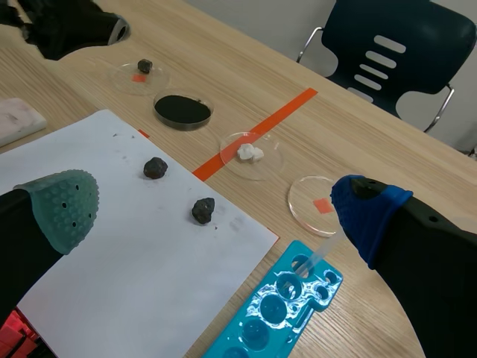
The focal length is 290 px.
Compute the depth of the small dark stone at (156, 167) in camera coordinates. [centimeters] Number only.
34.0
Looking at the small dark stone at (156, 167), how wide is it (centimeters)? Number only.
2.5
